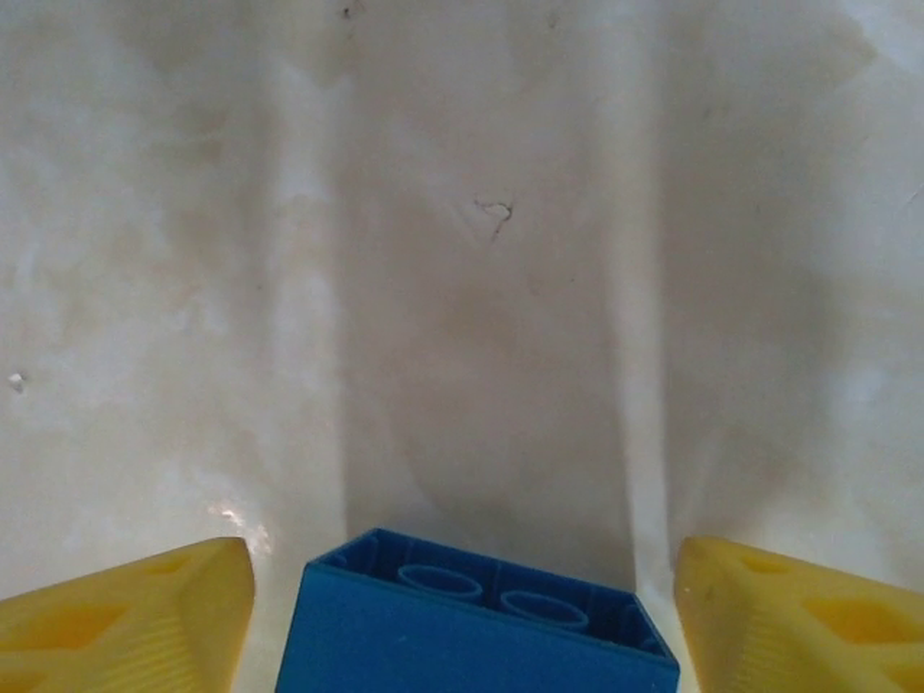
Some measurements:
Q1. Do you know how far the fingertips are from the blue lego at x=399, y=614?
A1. ~27 millimetres

